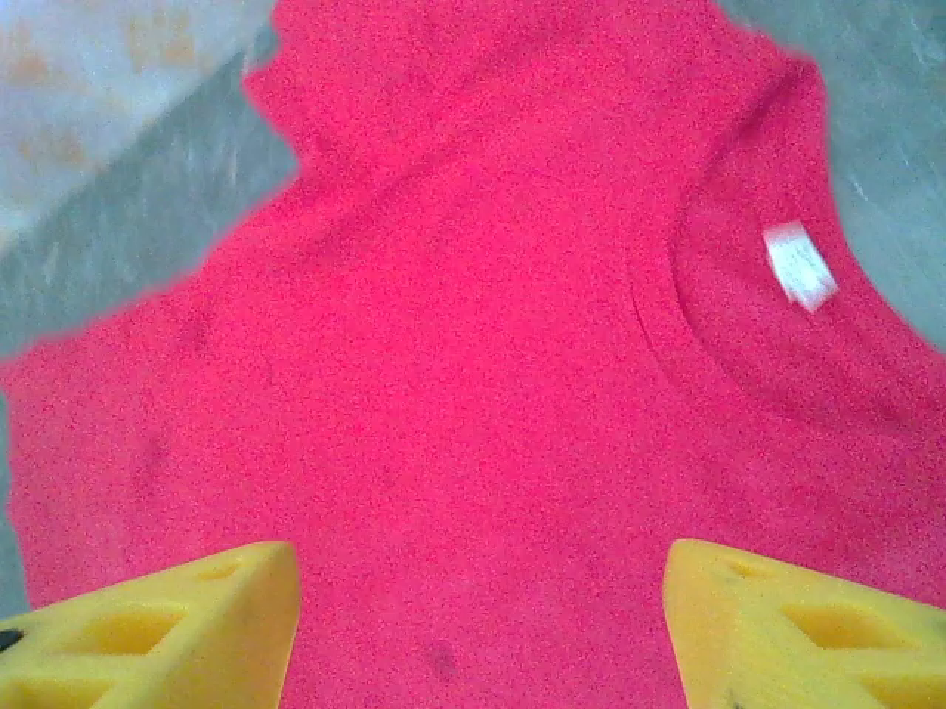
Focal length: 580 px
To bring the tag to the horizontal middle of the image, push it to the left.
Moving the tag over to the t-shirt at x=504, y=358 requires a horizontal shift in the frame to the left.
